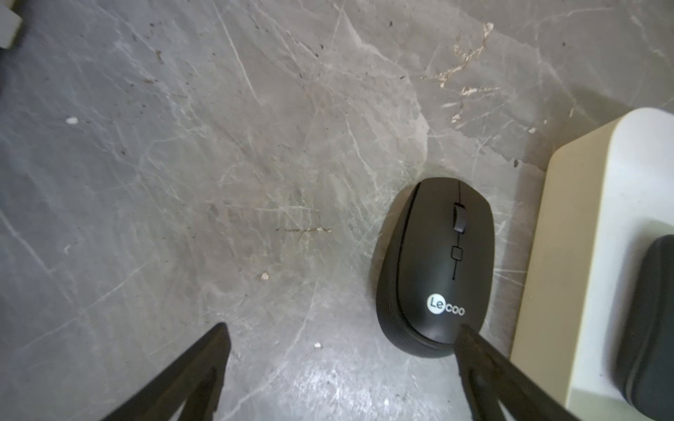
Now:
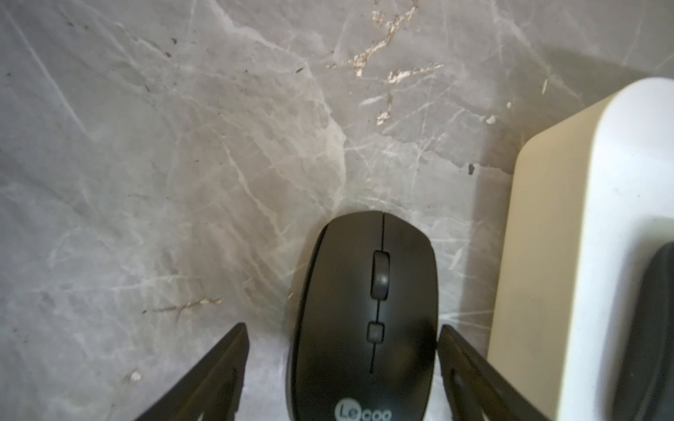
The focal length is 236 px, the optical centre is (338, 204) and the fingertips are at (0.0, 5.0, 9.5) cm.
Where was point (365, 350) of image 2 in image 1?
[449, 263]
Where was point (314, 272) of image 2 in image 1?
[412, 210]
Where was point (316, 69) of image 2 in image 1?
[413, 78]
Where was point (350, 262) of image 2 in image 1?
[438, 207]
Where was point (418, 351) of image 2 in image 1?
[483, 272]
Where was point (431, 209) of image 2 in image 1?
[485, 188]
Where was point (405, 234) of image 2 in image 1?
[474, 196]
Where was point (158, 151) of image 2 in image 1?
[302, 118]
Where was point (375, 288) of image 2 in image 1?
[456, 225]
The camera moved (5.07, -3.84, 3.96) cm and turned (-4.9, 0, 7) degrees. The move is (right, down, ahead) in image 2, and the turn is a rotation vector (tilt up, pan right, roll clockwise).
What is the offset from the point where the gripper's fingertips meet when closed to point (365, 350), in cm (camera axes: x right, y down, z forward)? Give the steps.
Same point in image 1: (449, 263)
Lens distortion: small
With the camera's turn undone = (449, 263) rotated by (4.9, 0, -7) degrees = (452, 228)
Shift in y = 228 − 350 = -122 px
Pixels from centre = 228 − 204 = 24 px
Depth = (focal length × move down − pixels from centre × move ahead) ÷ shift = (236 × (-3.84) − 24 × 3.96) ÷ (-122) = (-906.24 − 95.04) ÷ (-122) = -1001.28 ÷ (-122) = 8.2 cm
Right of the camera ≈ 1.0 cm
Down from the camera ≈ 4.7 cm
Offset = (right, down, depth) − fingertips = (1.0, 4.7, 8.2) − (0.0, 5.0, 9.5) = (1.0, -0.3, -1.3) cm
Between the fingers? yes
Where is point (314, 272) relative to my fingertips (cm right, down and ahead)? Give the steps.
Same point in image 1: (412, 210)
Lens distortion: small
With the camera's turn undone = (412, 210) rotated by (4.9, 0, -7) degrees = (411, 181)
Shift in x = 411 − 314 = 97 px
Pixels from centre = 411 − 338 = 73 px
Depth = (focal length × move right − pixels from centre × move ahead) ÷ shift = (236 × 5.07 − 73 × 3.96) ÷ 97 = (1196.52 − 289.08) ÷ 97 = 907.44 ÷ 97 = 9.4 cm
Right of the camera ≈ -1.0 cm
Down from the camera ≈ 2.5 cm
Offset = (right, down, depth) − fingertips = (-1.0, 2.5, 9.4) − (0.0, 5.0, 9.5) = (-1.0, -2.5, -0.1) cm
Between the fingers? no
